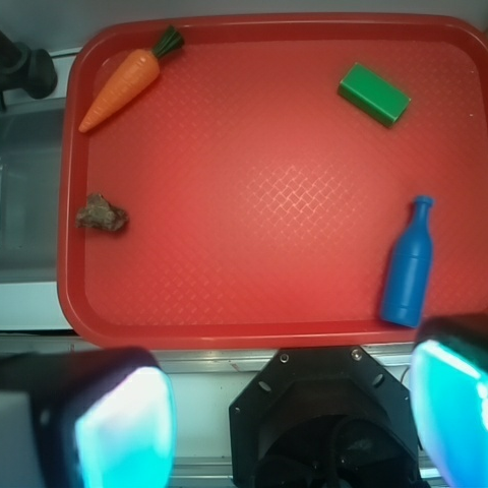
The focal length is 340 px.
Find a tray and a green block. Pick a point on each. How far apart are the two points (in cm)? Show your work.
Tray: pixel (291, 331), depth ≈ 29.1 cm
Green block: pixel (373, 95), depth ≈ 31.3 cm
Difference in the image plane ≈ 23.1 cm
Depth difference = 31.3 - 29.1 = 2.2 cm
Total distance = √(difference in the image plane² + depth difference²) = √(23.1² + 2.2²) = 23.2 cm
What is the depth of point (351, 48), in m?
0.330
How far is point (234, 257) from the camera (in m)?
0.309
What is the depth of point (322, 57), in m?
0.328
